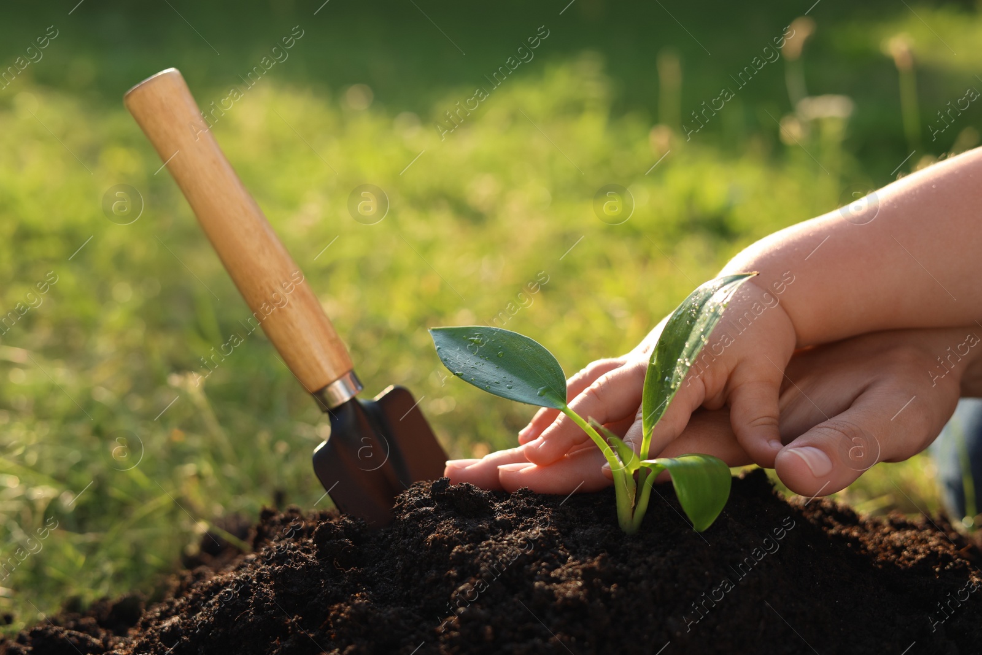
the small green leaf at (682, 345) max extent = 6.9 cm
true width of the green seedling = 11.6 cm
